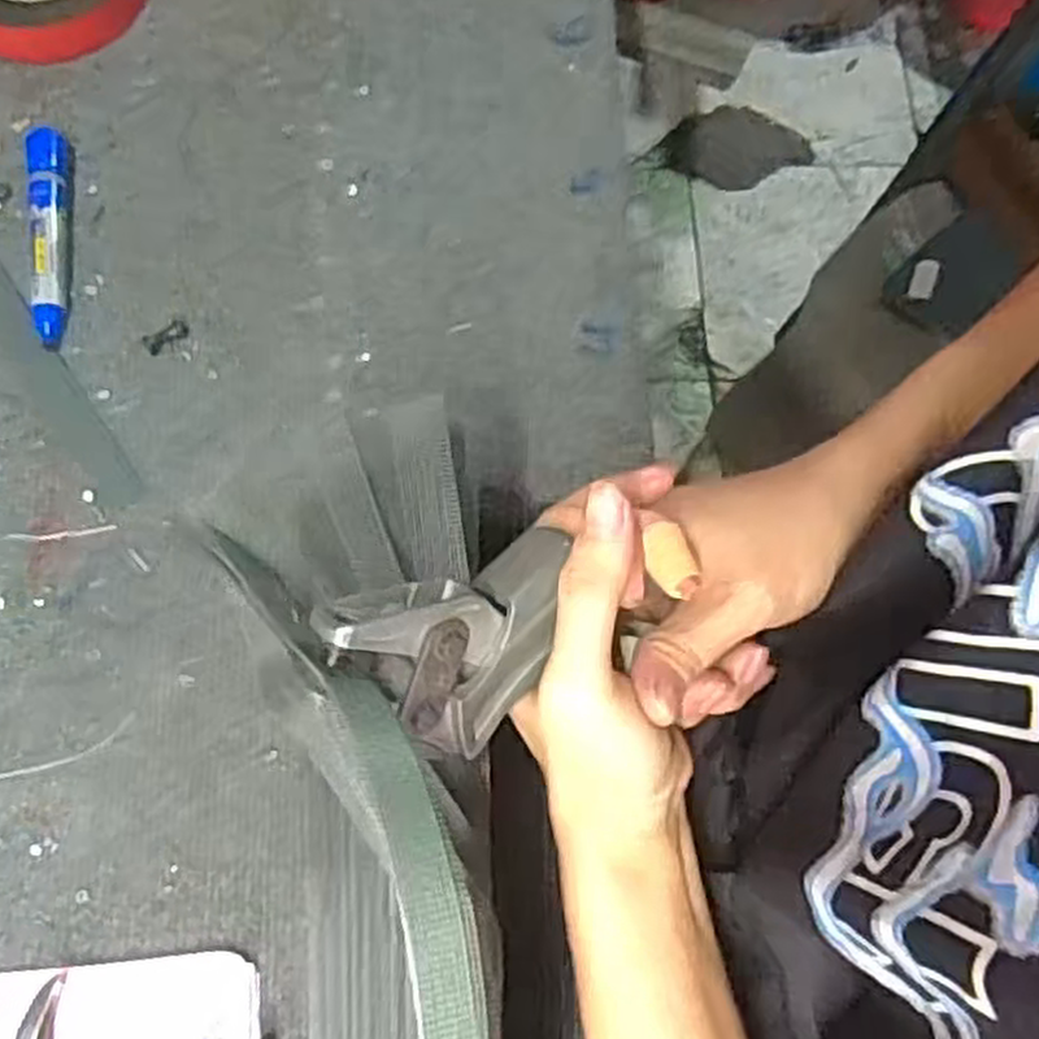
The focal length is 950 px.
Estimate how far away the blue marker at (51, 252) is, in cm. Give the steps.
Edge pixels: (48, 126), (48, 348)
Actual size parallel to the image plane ≈ 11.4 cm
Size in pixels = 348 - 126 = 222 px
Distance = focal length × actual size / size in pixels = 950 × 11.4 / 222 = 48.8 cm
